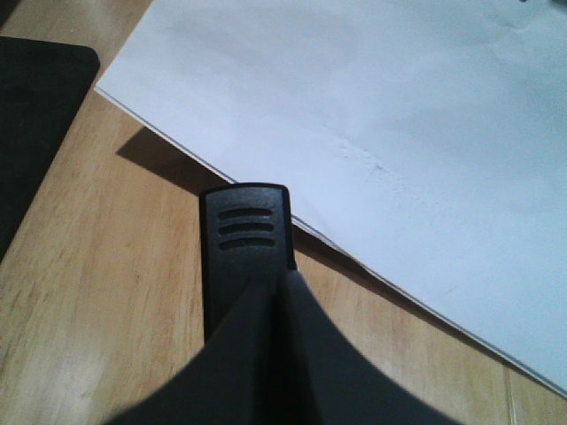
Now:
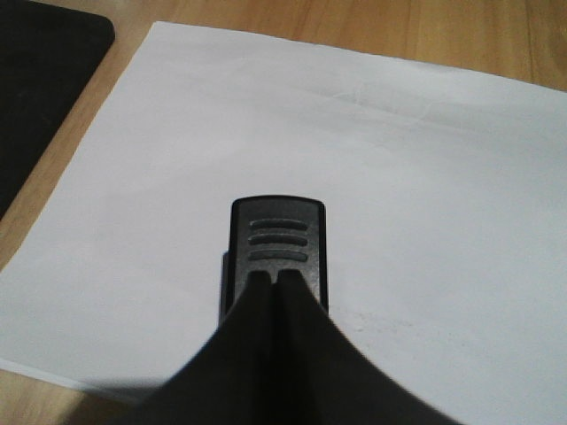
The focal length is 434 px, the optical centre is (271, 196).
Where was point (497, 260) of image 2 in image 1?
[450, 228]
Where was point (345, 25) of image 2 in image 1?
hidden
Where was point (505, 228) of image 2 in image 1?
[456, 200]
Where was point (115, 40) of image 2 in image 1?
[100, 67]
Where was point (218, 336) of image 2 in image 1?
on the gripper
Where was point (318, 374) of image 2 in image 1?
on the gripper
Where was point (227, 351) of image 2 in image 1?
on the gripper
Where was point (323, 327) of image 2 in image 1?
on the gripper
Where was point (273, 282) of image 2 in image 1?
on the gripper
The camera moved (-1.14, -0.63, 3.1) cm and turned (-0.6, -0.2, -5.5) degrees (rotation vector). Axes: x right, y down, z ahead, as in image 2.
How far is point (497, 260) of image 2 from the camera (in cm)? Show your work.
Match in image 1: (450, 228)
Lens distortion: small
Without the rotation = (450, 228) rotated by (0.6, 0.2, 5.5) degrees = (448, 241)
Shift in x = 448 - 497 = -49 px
Pixels from centre = 448 - 271 = 177 px
Depth = (focal length * move right - pixels from centre * move ahead) / shift = (434 * (-1.14) - 177 * 3.1) / (-49) = (-494.76 - 548.7) / (-49) = -1043.46 / (-49) = 21.3 cm
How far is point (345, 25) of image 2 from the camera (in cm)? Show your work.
Match in image 1: hidden, so can't triangulate
Estimated depth ≈ 29.2 cm
